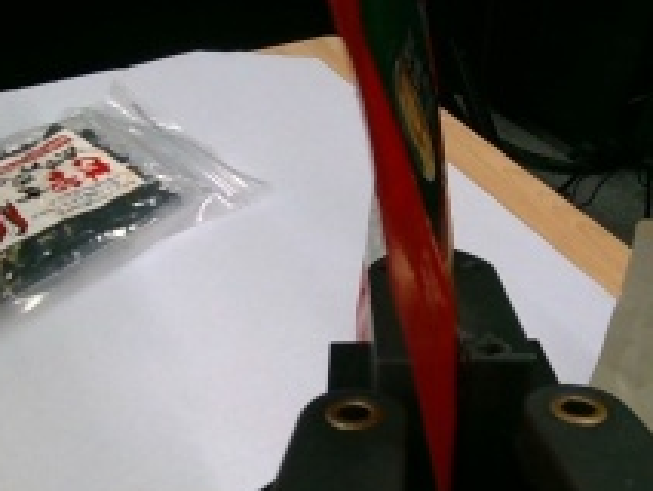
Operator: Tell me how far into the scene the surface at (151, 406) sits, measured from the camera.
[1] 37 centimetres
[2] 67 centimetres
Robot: 1
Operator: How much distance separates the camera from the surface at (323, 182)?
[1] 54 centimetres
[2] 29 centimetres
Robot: 1
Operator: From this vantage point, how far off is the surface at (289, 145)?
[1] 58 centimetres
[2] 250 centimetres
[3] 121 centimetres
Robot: 1
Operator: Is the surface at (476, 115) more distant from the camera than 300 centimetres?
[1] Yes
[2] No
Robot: 2
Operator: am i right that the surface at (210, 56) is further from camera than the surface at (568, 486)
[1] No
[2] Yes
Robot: 2
